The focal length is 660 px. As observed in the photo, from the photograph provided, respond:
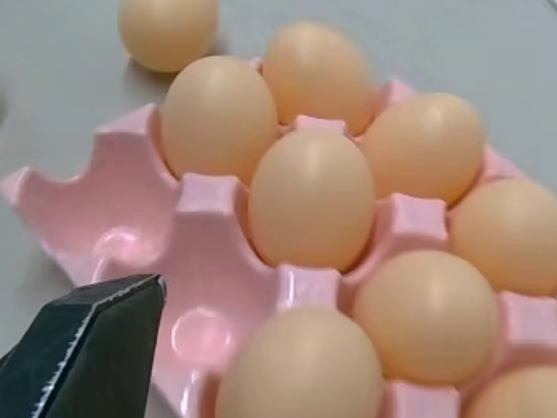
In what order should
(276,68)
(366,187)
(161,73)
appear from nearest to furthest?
1. (366,187)
2. (276,68)
3. (161,73)

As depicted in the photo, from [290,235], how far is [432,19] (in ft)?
0.58

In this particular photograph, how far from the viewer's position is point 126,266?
0.631 feet

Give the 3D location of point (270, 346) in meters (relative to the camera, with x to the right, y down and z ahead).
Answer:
(-0.002, 0.033, 0.155)

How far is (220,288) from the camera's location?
0.651 feet

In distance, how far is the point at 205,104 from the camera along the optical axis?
21.1 cm

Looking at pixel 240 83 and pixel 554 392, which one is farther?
pixel 240 83

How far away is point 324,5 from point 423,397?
8.28 inches

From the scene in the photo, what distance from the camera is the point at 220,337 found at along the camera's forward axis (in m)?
0.20

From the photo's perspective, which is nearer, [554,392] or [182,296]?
[554,392]

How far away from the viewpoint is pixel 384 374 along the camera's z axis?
0.542 feet

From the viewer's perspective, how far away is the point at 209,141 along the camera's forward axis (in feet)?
0.69

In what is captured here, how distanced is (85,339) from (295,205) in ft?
0.39

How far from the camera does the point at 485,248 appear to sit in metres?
0.18

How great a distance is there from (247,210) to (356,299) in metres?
0.05

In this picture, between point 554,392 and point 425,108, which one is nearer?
point 554,392

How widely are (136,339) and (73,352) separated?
20 mm

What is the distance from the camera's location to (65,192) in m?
0.21

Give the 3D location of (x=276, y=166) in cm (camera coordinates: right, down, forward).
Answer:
(0.0, -1.2, 19.4)

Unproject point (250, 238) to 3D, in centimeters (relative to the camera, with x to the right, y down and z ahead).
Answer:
(-0.8, 0.9, 20.0)

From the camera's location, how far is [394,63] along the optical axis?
0.29 metres

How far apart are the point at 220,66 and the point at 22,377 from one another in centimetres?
16.5

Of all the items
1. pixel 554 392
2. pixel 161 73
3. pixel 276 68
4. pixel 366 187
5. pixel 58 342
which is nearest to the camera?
pixel 58 342
